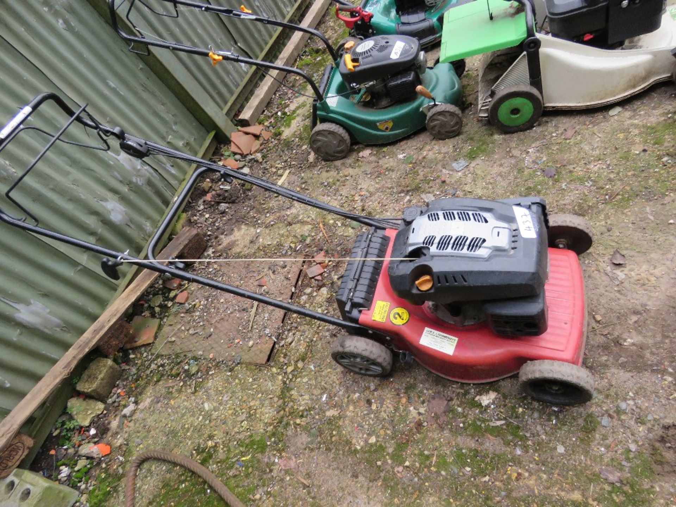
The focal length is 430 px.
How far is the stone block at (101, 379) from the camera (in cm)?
287.5
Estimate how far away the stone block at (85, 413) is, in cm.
285.0
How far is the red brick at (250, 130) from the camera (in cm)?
434.8
